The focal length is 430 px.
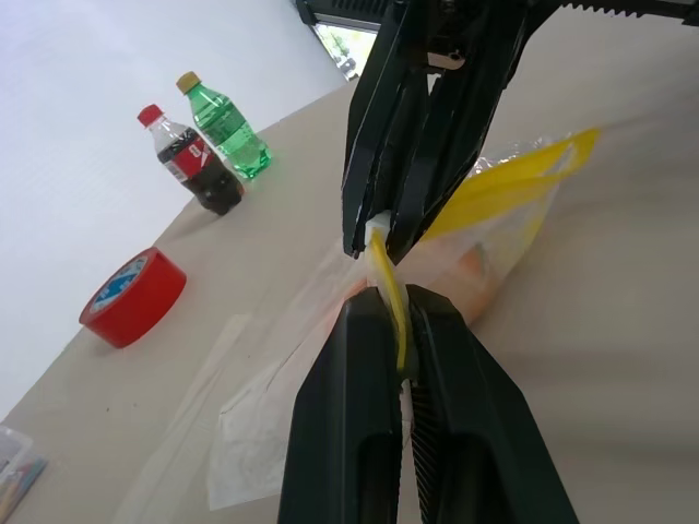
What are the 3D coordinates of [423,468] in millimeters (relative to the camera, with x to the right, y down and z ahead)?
(12, 33, 69)

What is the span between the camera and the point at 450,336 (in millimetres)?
72

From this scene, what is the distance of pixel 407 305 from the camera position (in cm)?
8.6

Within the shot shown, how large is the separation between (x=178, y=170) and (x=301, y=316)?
0.344 meters

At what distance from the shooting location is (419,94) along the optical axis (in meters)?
0.109

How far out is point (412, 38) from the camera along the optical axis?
0.107 metres

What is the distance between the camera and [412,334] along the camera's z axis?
0.263ft

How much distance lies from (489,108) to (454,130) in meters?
0.011

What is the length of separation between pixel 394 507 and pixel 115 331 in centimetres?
46.4

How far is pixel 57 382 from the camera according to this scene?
0.514 m

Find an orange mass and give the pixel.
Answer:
[472, 268]

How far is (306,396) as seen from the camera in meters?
0.068

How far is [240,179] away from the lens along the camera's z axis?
65.5 cm

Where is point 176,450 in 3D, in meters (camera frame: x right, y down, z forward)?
(-0.110, 0.118, 0.269)

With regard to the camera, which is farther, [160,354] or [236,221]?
[236,221]

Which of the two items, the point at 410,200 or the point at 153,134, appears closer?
the point at 410,200

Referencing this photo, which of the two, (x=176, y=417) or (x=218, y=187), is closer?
(x=176, y=417)

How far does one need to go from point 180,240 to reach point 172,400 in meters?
0.357

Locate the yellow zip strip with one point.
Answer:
(487, 197)
